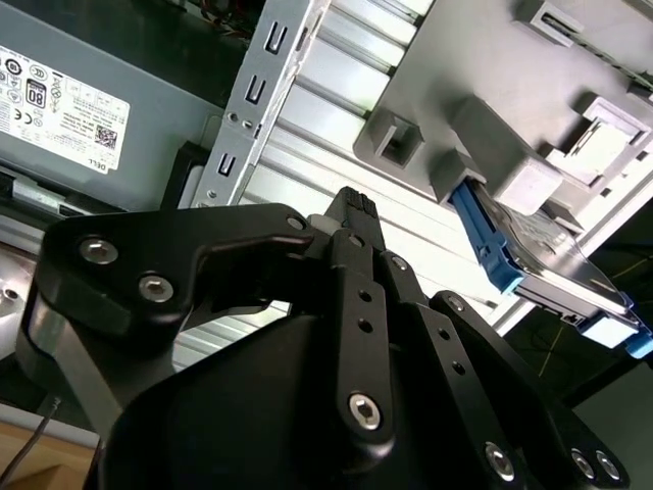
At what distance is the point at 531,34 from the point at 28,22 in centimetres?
31.4

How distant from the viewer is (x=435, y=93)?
0.325 metres

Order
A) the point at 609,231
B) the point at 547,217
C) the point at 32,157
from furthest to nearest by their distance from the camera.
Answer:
the point at 609,231 > the point at 547,217 > the point at 32,157

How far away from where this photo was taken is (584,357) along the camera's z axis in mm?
1634

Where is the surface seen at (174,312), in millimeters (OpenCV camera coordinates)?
(-26, 12, 70)

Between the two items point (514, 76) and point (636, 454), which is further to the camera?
point (636, 454)

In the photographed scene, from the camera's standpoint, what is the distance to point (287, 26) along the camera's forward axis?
15.4 centimetres

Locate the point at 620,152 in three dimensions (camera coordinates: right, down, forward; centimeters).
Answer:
(25.0, -7.7, 33.8)

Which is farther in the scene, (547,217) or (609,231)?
(609,231)

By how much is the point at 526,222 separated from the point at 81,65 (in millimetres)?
290

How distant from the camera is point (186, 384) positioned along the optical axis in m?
0.063

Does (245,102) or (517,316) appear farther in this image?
(517,316)

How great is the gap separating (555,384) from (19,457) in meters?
1.875

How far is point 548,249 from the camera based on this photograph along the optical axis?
270 millimetres

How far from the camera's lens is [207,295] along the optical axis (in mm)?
97

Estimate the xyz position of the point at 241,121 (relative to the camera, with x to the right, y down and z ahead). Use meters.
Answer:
(-0.037, -0.053, 0.176)

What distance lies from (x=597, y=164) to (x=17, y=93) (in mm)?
401

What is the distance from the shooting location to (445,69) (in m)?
0.315

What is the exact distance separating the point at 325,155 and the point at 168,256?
0.298m

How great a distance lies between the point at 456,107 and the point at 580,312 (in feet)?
0.597

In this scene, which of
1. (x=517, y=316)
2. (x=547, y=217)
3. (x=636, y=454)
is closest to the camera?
(x=547, y=217)

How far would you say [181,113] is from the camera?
0.190 meters

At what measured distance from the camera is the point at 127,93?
18.6 centimetres
